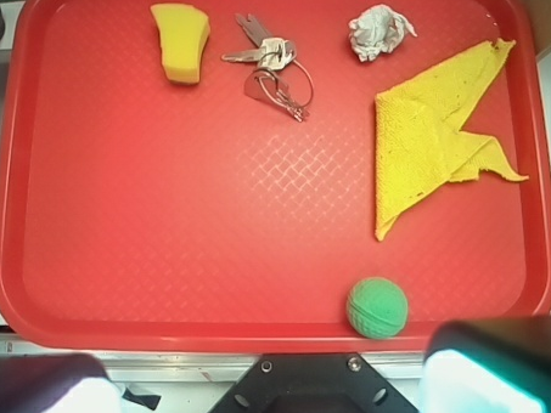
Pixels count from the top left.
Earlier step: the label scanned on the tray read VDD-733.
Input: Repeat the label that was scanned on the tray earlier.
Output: The label scanned on the tray was VDD-733.
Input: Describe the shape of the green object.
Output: The green object is round like a ball.
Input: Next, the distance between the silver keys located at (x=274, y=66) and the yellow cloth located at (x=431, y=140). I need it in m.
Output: 0.131 m or so.
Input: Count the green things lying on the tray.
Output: There is one green thing on the tray.
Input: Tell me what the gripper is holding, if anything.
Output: The gripper isn't holding anything.
